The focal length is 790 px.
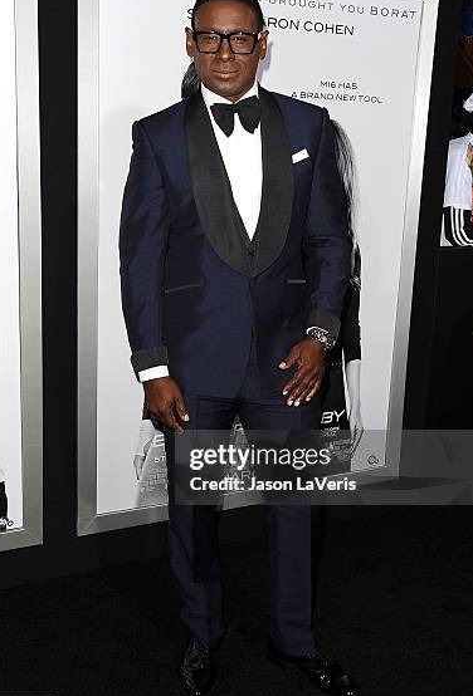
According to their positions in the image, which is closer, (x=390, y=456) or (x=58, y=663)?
(x=58, y=663)

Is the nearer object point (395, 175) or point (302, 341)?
point (302, 341)

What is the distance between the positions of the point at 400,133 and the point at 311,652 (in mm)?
1864

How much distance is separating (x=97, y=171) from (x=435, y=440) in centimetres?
189

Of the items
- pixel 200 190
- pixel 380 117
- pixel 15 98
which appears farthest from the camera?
pixel 380 117

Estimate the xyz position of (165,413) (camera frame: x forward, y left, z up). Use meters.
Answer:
(2.07, 0.19, -0.17)

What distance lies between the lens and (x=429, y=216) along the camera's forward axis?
10.4 ft

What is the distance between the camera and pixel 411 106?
2974 mm

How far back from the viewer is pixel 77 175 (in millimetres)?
2527

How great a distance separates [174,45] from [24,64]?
483mm

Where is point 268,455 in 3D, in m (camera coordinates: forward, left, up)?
(2.21, -0.09, -0.30)

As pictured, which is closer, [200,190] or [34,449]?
[200,190]

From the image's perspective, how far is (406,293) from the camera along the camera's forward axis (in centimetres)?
317

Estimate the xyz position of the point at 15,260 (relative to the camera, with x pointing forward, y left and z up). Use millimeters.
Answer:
(2513, 701, 278)

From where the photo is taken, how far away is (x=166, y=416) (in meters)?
2.08

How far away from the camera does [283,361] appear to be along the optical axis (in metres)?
2.12

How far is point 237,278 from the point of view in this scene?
205cm

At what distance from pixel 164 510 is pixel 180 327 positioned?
110 cm

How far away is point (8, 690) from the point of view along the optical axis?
7.37ft

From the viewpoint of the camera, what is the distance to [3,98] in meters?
2.37

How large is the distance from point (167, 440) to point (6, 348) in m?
0.72

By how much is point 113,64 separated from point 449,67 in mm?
1344

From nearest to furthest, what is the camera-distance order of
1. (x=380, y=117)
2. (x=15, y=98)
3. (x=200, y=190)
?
(x=200, y=190) → (x=15, y=98) → (x=380, y=117)
